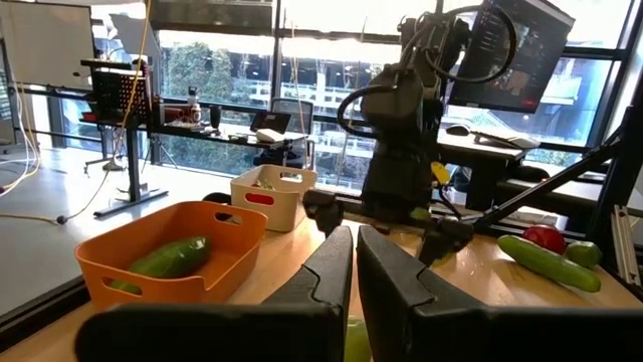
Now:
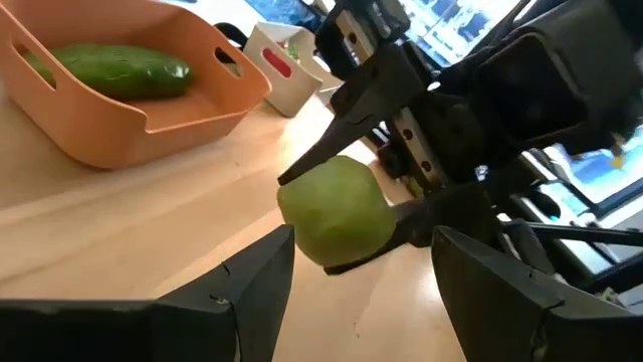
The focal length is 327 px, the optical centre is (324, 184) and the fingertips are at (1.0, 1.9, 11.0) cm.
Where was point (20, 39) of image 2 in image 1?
[106, 275]
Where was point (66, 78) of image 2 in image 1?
[148, 281]
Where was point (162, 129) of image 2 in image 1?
[213, 283]
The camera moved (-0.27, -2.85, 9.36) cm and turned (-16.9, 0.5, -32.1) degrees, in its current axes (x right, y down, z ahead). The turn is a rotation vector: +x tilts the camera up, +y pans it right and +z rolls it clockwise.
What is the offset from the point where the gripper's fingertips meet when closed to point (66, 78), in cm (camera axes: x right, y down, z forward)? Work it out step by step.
Same point in image 1: (148, 281)
Lens distortion: small
Without the rotation = (148, 281) rotated by (16.9, -0.5, 32.1) degrees = (146, 78)
Disparity in x = 146 − 66 = 80 px
Pixels from centre = 146 − 324 = -178 px
Depth = (focal length × move right − pixels from centre × move ahead) ÷ disparity = (327 × (-0.27) − (-178) × 9.36) ÷ 80 = (-88.29 − (-1666.08)) ÷ 80 = 1577.79 ÷ 80 = 19.7 cm
Right of the camera ≈ -15.7 cm
Down from the camera ≈ -6.5 cm
Offset = (right, down, depth) − fingertips = (-15.7, -6.5, 19.7) − (1.0, 1.9, 11.0) = (-16.7, -8.4, 8.7) cm
Would closing now pinch that exact spot? no
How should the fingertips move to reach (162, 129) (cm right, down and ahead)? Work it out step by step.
Same point in image 1: (213, 283)
Lens distortion: small
Without the rotation = (213, 283) rotated by (16.9, -0.5, 32.1) degrees = (203, 116)
Disparity in x = 203 − 162 = 41 px
Pixels from centre = 203 − 324 = -121 px
Depth = (focal length × move right − pixels from centre × move ahead) ÷ disparity = (327 × (-0.27) − (-121) × 9.36) ÷ 41 = (-88.29 − (-1132.56)) ÷ 41 = 1044.27 ÷ 41 = 25.5 cm
Right of the camera ≈ -12.8 cm
Down from the camera ≈ -4.4 cm
Offset = (right, down, depth) − fingertips = (-12.8, -4.4, 25.5) − (1.0, 1.9, 11.0) = (-13.8, -6.3, 14.5) cm
Would closing now pinch that exact spot? no
